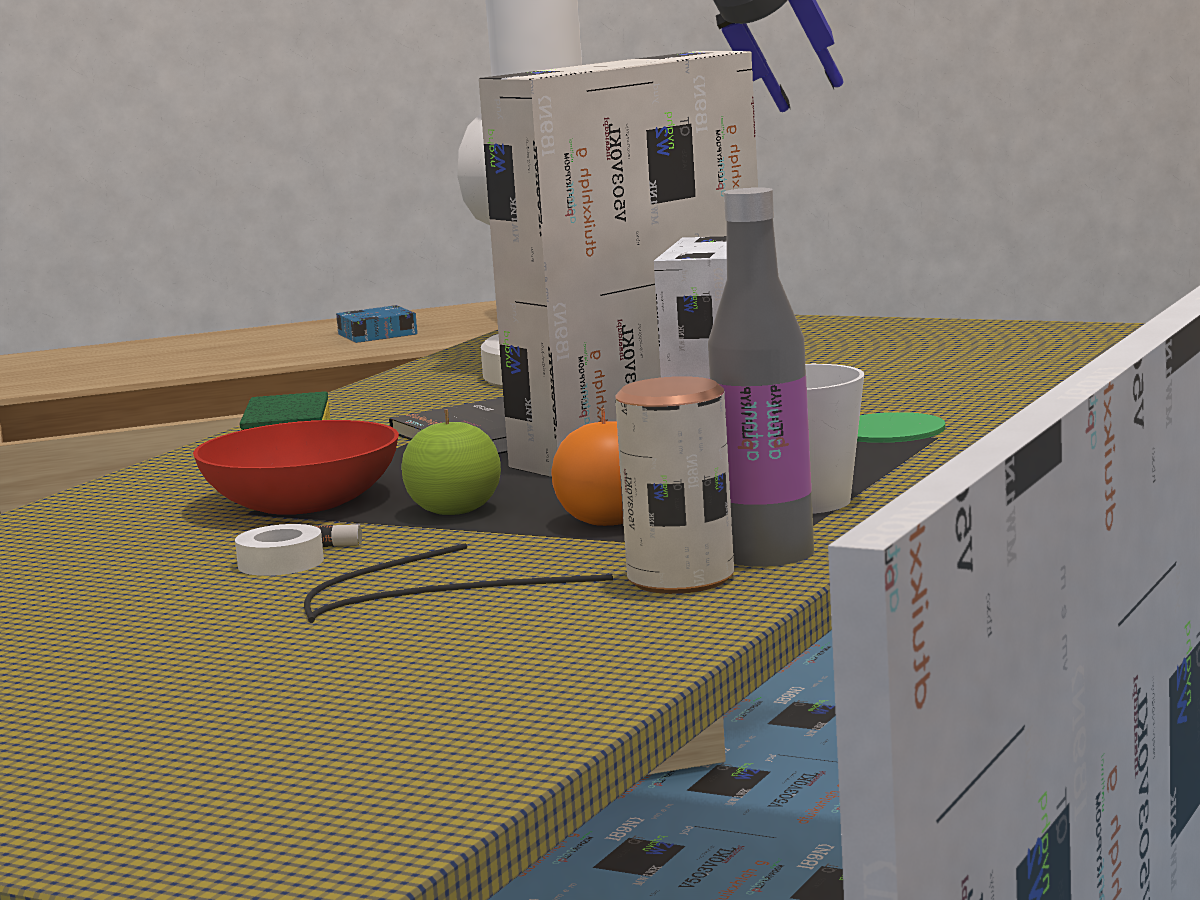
deeper object, the bottle at pixel (x=762, y=392) vs the point at (x=522, y=312) ... The point at (x=522, y=312)
the can at pixel (x=675, y=484) depth value ... 1.4 m
the point at (x=723, y=252) camera depth ... 1.6 m
depth to the point at (x=515, y=350) ... 1.7 m
camera-to-point at (x=562, y=512) distance ... 1.6 m
